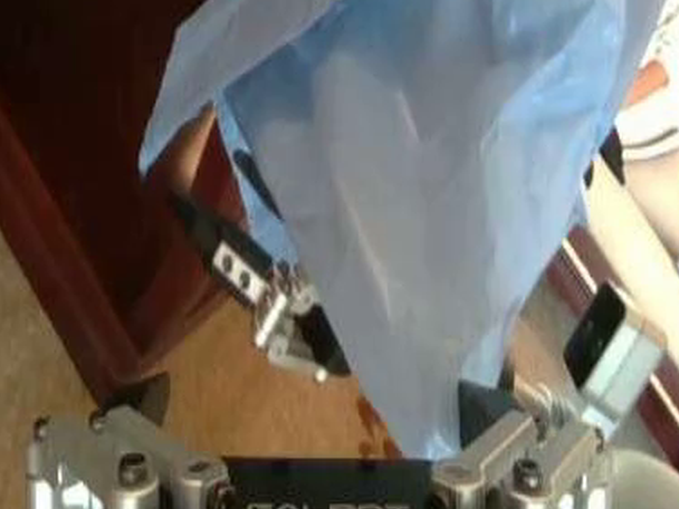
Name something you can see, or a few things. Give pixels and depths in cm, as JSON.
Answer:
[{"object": "garbage bag", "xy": [453, 100], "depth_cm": 26.3}]

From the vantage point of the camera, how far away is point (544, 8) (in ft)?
0.818

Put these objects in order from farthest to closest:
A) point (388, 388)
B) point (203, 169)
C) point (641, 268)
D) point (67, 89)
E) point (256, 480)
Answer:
point (641, 268), point (67, 89), point (203, 169), point (388, 388), point (256, 480)

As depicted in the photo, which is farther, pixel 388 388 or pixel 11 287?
pixel 11 287

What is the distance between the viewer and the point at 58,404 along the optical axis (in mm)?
550

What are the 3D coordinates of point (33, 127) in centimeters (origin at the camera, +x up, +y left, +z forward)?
(9.9, 32.0, 58.2)

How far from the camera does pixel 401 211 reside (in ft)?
0.854

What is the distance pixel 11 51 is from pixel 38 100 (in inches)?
1.92

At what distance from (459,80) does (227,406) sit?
535mm

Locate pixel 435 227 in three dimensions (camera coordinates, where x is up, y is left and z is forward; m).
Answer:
(0.009, -0.040, 0.254)

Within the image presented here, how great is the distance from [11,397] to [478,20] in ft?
1.548

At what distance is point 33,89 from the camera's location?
592 millimetres

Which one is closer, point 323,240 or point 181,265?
point 323,240

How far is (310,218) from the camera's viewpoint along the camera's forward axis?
10.94 inches

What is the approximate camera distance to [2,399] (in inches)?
19.99

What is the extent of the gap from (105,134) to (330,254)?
0.461m

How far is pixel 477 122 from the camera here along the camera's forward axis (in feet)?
0.832

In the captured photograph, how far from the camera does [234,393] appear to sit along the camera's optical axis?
74.2cm
